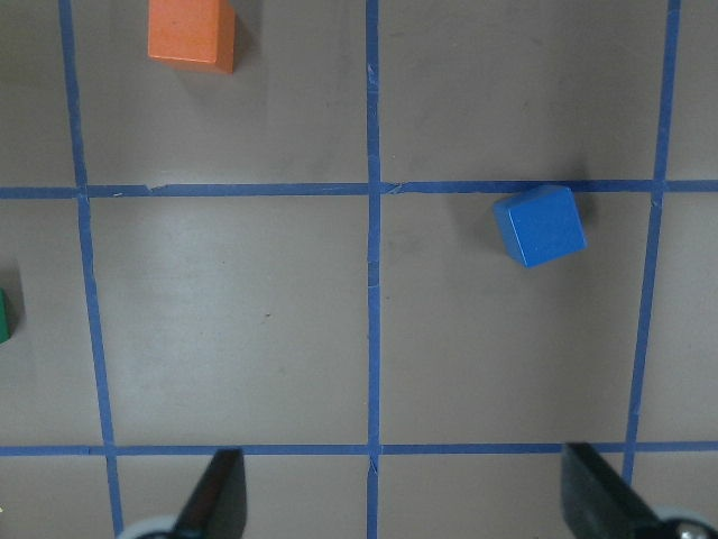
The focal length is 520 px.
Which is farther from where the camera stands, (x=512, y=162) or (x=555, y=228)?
(x=512, y=162)

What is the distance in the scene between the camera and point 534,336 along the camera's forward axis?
45.9 centimetres

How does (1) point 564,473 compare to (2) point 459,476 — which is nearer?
(1) point 564,473

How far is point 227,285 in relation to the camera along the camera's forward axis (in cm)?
45.1

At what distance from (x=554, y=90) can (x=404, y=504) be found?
1.278ft

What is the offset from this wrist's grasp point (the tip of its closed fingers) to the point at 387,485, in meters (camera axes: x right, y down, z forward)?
(0.013, 0.144, 0.327)

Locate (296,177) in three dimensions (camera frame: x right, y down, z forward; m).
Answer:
(-0.053, -0.076, 0.432)

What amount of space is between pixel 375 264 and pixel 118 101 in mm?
247

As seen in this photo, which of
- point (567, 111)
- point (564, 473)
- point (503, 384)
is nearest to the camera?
point (564, 473)

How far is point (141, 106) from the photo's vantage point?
0.422 metres

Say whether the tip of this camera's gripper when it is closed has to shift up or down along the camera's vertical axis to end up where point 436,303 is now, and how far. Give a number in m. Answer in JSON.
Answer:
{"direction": "up", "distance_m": 0.028}

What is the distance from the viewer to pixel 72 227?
0.441 metres

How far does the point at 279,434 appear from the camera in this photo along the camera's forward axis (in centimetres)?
47.8

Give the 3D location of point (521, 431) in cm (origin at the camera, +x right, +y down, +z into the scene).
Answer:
(14.6, 14.8, 47.7)

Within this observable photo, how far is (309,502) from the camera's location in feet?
1.613

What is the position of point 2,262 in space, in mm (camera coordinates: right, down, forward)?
(-309, -6, 447)

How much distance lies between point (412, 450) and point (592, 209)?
266 millimetres

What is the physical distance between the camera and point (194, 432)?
478 mm

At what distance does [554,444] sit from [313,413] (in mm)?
223

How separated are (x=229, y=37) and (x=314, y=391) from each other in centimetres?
30.1

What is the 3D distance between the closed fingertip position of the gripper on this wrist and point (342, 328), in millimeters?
299

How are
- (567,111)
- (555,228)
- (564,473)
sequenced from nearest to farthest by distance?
(564,473) < (555,228) < (567,111)

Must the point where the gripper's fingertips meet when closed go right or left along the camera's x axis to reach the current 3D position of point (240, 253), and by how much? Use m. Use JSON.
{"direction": "left", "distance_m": 0.115}

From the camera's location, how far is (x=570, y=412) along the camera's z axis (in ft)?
1.551

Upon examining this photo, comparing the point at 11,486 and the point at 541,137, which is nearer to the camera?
the point at 541,137

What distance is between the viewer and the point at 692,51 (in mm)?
411

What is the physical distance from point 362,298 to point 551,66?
24.2cm
